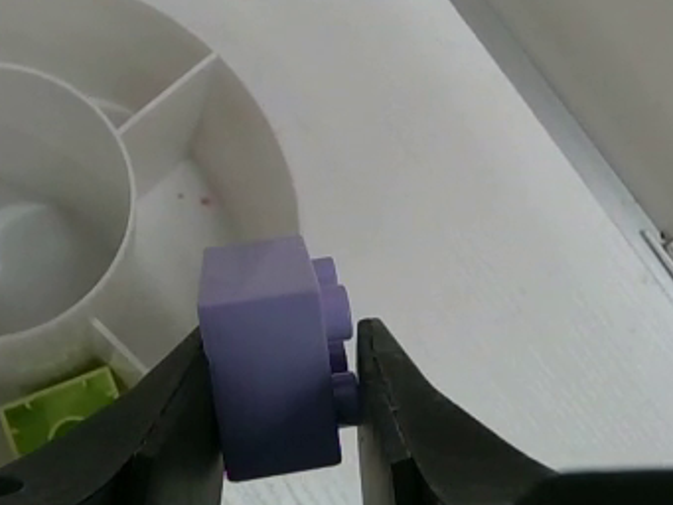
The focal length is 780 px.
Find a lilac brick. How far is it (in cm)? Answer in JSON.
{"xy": [269, 360], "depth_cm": 12.3}
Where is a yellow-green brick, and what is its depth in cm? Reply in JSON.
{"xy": [58, 405], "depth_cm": 21.5}
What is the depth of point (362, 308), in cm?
30.3
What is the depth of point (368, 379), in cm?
11.1
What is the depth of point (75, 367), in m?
0.219
